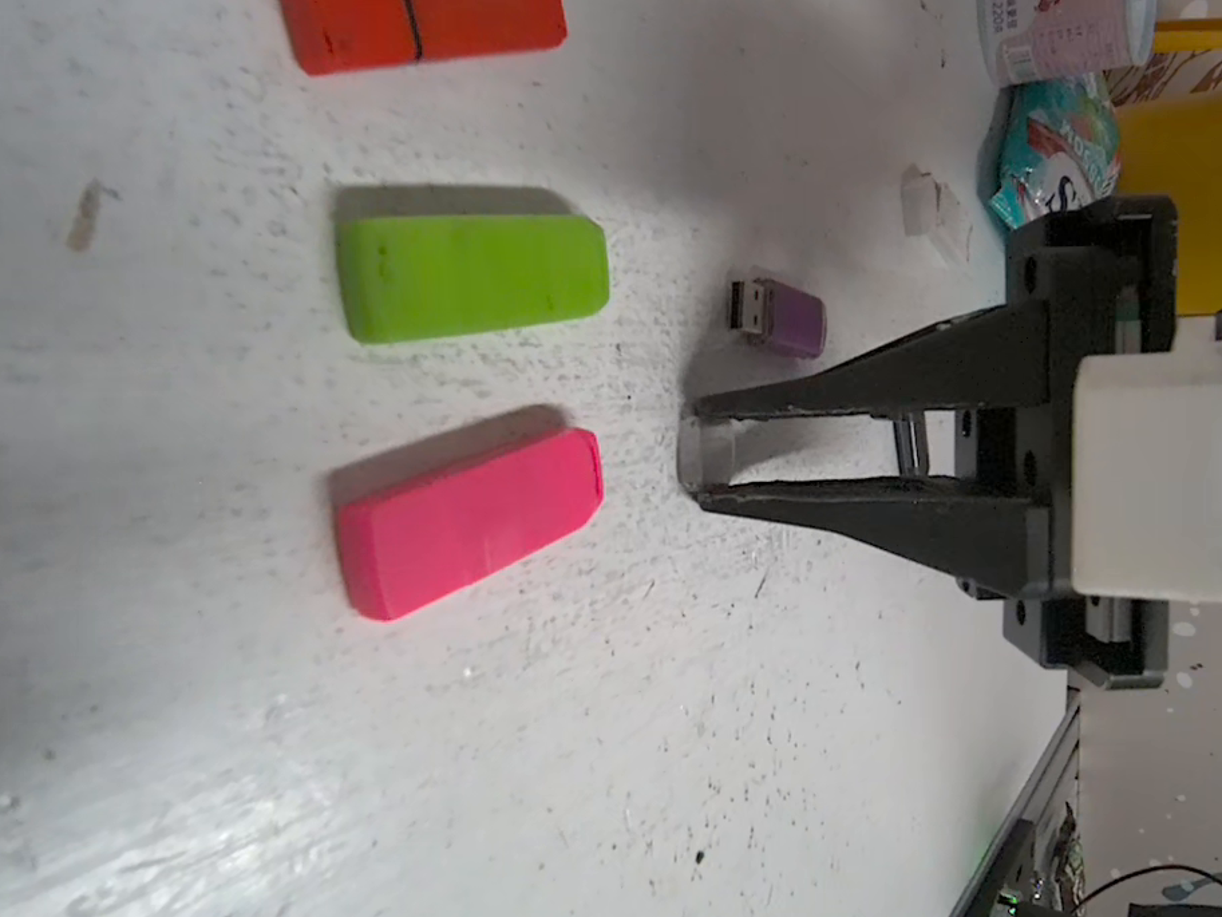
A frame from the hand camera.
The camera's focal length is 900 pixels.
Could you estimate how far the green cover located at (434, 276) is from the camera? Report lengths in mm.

It's 143 mm away.

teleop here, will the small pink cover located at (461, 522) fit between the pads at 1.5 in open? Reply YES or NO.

YES.

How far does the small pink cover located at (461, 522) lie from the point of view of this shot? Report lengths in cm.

Estimated at 15.1 cm.

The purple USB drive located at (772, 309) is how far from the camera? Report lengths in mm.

Its depth is about 242 mm.

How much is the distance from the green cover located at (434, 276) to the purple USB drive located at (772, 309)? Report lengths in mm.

roughly 118 mm

